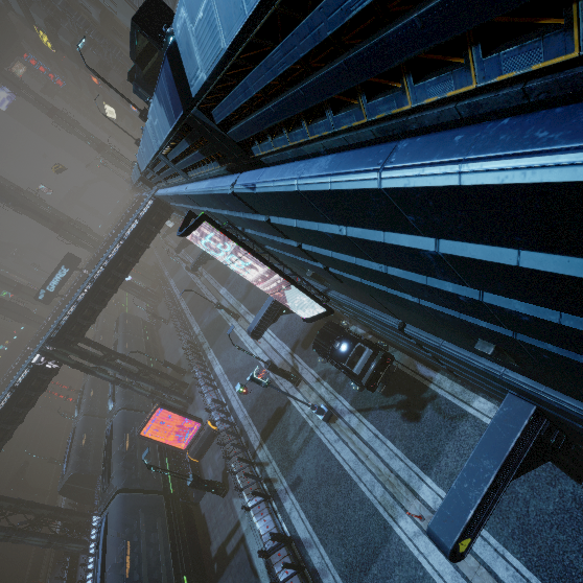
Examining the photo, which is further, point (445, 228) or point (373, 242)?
point (373, 242)

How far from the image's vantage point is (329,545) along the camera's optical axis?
14083mm

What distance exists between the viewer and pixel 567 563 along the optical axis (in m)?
9.31

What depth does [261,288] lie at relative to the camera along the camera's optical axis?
30496mm

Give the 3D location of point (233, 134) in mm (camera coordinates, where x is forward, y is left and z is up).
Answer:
(4907, 879, 2382)

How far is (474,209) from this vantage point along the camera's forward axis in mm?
2247

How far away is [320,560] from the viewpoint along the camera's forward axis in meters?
14.1

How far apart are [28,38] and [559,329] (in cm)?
8162

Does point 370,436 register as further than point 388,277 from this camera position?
Yes

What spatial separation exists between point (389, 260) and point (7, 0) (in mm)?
58649

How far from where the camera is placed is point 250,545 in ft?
55.4

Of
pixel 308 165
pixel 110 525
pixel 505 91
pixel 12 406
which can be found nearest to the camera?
pixel 505 91

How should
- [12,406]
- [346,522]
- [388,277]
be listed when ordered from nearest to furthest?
1. [388,277]
2. [346,522]
3. [12,406]

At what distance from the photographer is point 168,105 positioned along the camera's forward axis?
6.44 metres

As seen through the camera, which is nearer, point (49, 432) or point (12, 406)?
point (12, 406)

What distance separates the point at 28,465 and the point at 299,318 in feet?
159

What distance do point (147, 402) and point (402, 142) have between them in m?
31.8

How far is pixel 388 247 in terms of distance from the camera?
393 centimetres

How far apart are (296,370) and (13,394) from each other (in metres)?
18.8

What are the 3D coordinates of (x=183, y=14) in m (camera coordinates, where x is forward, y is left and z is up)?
(3.88, 1.32, 3.40)

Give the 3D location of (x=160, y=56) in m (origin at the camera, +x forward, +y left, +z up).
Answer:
(13.14, 5.40, 9.68)

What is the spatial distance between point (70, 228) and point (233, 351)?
43866mm

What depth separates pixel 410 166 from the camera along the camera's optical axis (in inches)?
95.9
